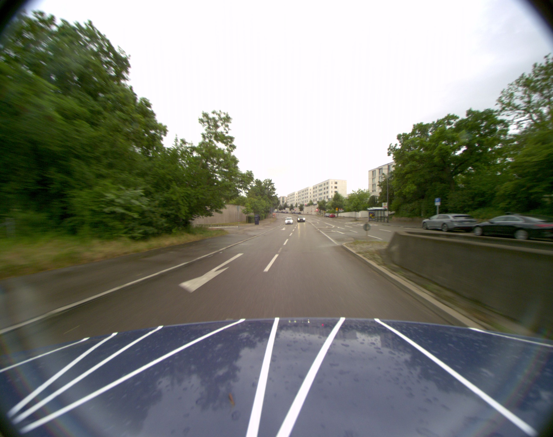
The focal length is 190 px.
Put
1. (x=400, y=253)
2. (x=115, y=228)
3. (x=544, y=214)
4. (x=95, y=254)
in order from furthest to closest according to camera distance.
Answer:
(x=544, y=214), (x=115, y=228), (x=95, y=254), (x=400, y=253)

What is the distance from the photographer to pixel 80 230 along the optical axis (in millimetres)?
8452

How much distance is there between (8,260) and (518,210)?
32966mm

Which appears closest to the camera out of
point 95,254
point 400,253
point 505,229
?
point 400,253

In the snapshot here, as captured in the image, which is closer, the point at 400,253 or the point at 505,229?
the point at 400,253

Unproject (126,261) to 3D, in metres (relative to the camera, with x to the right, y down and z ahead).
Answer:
(-6.03, 1.62, 7.76)

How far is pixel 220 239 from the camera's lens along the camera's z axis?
52.9 ft

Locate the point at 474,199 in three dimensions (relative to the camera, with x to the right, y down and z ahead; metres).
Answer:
(25.51, -2.74, 25.14)

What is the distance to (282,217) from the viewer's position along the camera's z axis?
79.5 meters

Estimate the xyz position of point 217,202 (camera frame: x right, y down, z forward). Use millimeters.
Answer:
(-5060, -1514, 16486)

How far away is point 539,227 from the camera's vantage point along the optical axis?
978 cm

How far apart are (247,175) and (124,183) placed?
280 inches

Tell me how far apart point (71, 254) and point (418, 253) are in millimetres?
10425

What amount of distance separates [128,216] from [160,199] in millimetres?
2649

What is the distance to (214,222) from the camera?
139ft

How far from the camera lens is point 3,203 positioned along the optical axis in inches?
342

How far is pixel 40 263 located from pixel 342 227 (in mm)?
27244

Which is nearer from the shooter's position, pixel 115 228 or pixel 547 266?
pixel 547 266

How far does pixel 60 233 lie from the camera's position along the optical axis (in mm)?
8851

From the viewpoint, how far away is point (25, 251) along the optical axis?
250 inches

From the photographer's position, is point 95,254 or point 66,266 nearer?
point 66,266

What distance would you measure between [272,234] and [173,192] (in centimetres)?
1131

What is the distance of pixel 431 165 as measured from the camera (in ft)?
94.4
